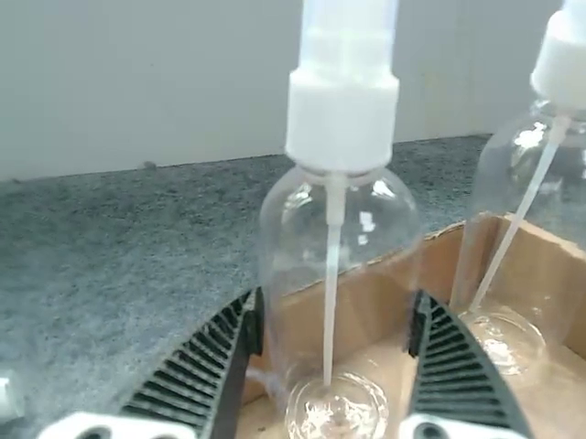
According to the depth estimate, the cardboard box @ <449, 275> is 0.191 m from the camera.
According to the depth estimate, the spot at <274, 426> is 0.147 m from the camera.
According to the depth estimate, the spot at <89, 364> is 0.174 m from the camera.
